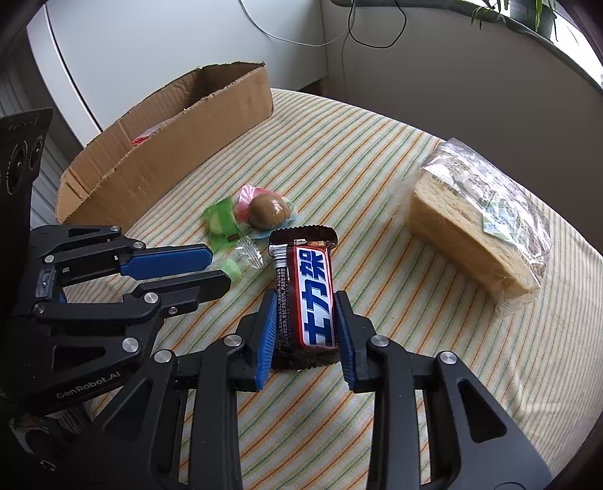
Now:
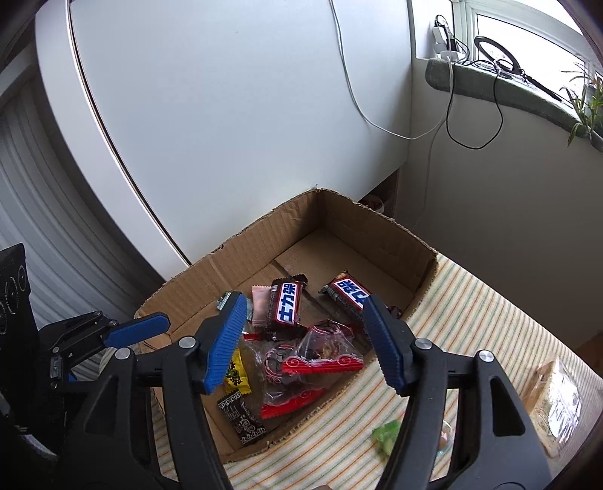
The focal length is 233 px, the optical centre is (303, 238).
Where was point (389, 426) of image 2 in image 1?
[218, 202]
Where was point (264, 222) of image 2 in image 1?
[158, 94]
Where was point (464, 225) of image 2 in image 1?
hidden
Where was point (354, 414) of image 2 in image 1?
[191, 197]
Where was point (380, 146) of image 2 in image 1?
[288, 56]
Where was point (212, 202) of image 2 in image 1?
[131, 99]
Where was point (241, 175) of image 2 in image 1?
[152, 78]
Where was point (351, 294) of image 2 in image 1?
hidden
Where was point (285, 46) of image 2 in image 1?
out of view
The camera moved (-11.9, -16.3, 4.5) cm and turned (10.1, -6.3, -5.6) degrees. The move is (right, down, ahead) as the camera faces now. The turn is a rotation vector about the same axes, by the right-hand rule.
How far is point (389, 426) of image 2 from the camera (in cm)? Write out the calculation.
Same point in image 1: (218, 202)
Lens distortion: too large to triangulate
Depth ≈ 13.9 cm
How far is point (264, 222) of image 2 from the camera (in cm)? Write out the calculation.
Same point in image 1: (158, 94)
Lens distortion: too large to triangulate
Depth ≈ 25.0 cm
